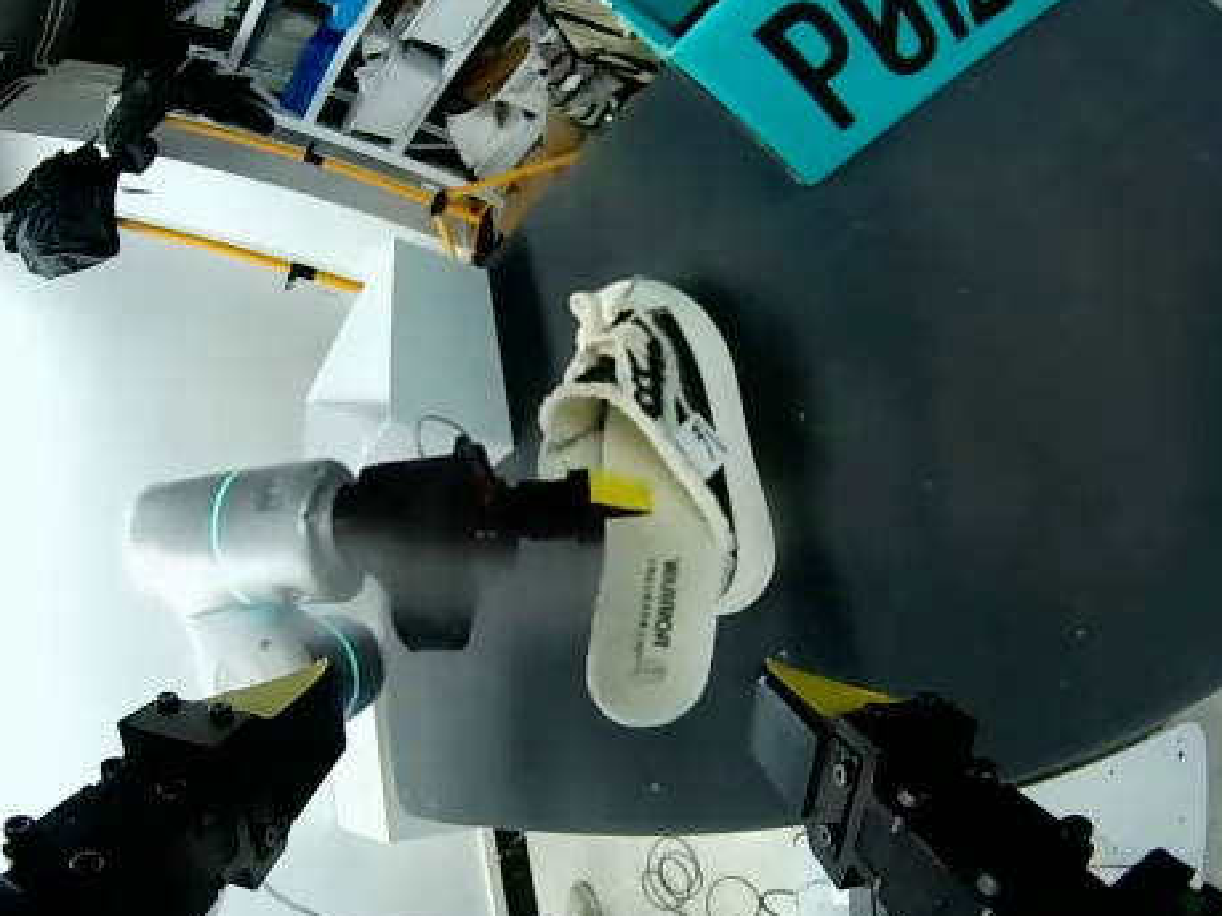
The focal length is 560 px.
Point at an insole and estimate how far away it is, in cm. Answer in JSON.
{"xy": [650, 632], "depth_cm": 28.2}
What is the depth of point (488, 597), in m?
0.577
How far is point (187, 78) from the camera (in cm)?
129.1
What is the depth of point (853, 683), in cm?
26.4
